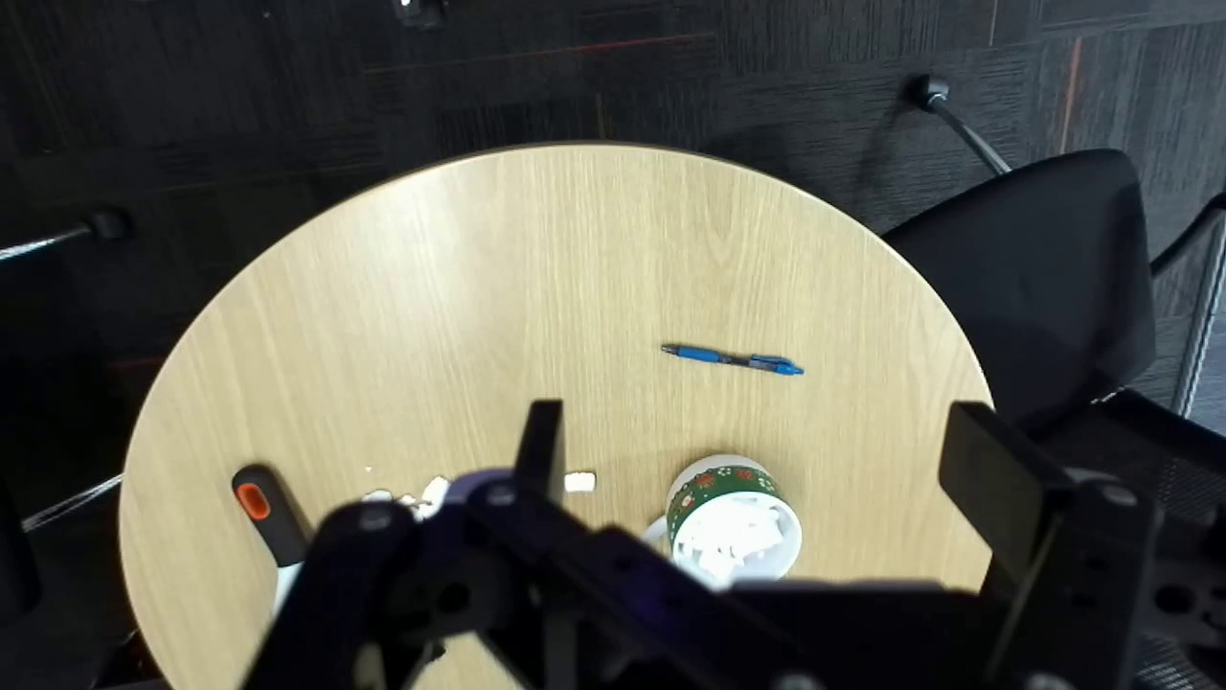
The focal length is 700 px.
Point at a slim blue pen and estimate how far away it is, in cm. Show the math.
Location: (733, 361)
Edge pixels: (662, 346), (803, 369)
Size in pixels = sqrt((803 - 662)^2 + (369 - 346)^2) = 143 px
Physical size: about 14.0 cm
Depth = focal length * physical size / size in pixels = 700 * 14.0 / 143 = 68.5 cm
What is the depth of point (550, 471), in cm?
12.7
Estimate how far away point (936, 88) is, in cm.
124.4
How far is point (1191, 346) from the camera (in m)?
1.44
